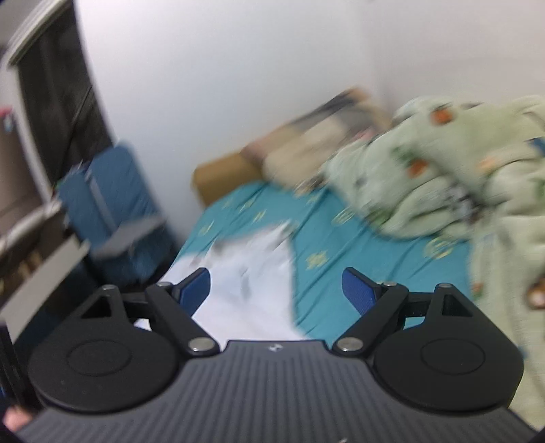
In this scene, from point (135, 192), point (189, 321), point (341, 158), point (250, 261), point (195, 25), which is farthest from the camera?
point (135, 192)

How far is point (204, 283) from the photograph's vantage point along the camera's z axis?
4.98 inches

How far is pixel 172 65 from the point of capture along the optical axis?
1126mm

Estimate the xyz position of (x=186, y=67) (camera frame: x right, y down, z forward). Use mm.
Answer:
(-481, -769, 1134)

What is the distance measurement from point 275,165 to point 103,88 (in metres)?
1.198

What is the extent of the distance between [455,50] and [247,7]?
3.415ft

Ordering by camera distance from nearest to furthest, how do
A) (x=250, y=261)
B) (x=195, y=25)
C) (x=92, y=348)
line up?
(x=92, y=348), (x=250, y=261), (x=195, y=25)

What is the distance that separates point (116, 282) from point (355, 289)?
1.365m

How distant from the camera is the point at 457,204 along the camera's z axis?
0.403 meters

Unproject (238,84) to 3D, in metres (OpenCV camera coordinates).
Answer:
(-0.194, -0.654, 1.181)

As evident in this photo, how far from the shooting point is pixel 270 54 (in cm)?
112.2

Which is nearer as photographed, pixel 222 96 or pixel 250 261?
pixel 250 261

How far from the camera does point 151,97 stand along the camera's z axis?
3.906 feet

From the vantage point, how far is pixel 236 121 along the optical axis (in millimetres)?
1256

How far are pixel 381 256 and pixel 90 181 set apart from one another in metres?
1.730

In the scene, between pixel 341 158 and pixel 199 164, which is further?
pixel 199 164

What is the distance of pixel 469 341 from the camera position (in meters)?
0.045

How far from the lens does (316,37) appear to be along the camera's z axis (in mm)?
1086

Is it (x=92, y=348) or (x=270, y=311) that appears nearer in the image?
(x=92, y=348)

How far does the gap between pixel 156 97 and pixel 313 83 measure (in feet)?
2.821

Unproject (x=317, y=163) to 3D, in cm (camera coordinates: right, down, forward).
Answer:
(16.3, -19.4, 100.2)

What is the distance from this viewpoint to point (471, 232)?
37.7 centimetres

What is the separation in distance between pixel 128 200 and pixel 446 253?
1566 millimetres
